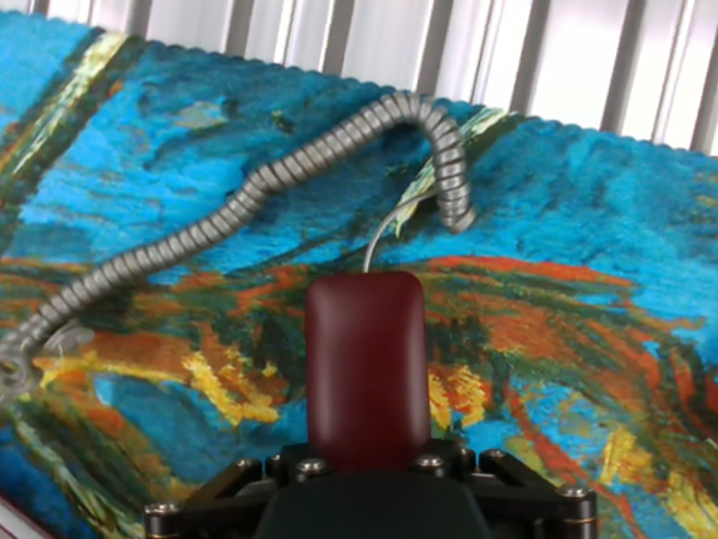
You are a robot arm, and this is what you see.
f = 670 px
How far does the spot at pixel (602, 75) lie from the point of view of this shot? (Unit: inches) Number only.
11.1
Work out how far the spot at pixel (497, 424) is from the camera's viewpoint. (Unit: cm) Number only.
29.3
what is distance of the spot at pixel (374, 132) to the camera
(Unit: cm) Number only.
27.2
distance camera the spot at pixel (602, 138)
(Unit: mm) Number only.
283
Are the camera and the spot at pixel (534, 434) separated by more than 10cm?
Yes
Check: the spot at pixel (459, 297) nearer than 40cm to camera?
Yes
